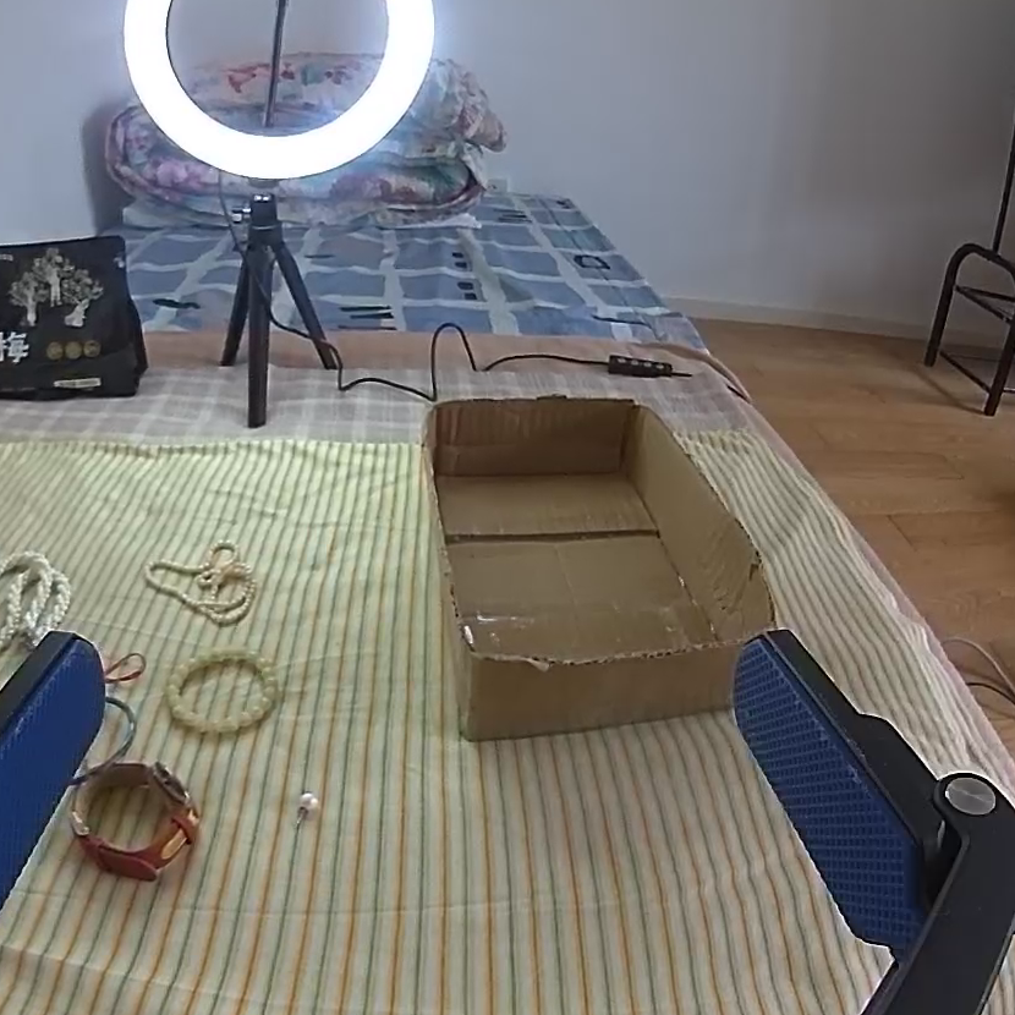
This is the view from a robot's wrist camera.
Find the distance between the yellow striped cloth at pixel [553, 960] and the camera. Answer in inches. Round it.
9 inches.

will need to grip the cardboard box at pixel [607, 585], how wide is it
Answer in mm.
184 millimetres.

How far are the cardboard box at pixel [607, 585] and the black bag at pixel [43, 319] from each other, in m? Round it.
0.55 metres.

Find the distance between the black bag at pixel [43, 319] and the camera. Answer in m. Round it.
0.65 metres.

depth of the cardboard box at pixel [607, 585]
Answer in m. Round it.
0.45 metres.

